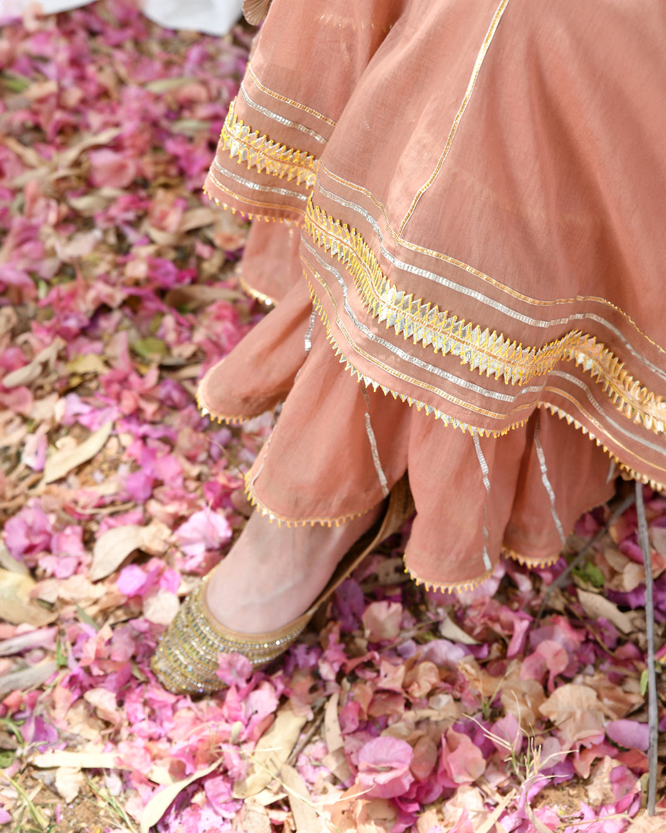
depth to the thin twig at 651,652: 70 cm
the embellished juti shoe at 213,637 depth: 74 cm
viewer distance to point 489,2: 53 cm
point 84,339 camera depth: 96 cm
